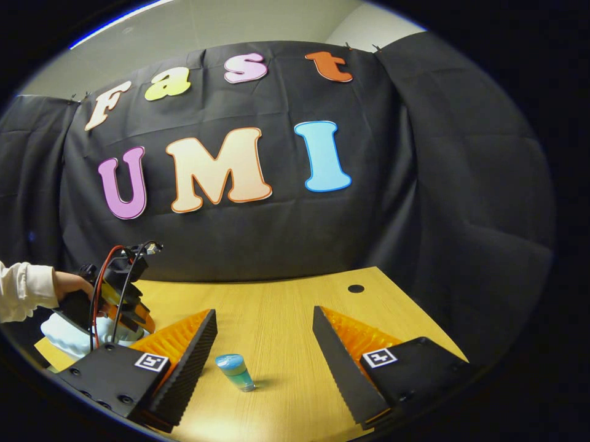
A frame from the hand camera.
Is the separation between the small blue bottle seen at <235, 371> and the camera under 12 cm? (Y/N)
N
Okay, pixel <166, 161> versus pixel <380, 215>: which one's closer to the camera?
pixel <166, 161>
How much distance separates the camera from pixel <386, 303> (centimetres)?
49.6
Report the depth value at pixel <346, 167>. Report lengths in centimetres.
68.1
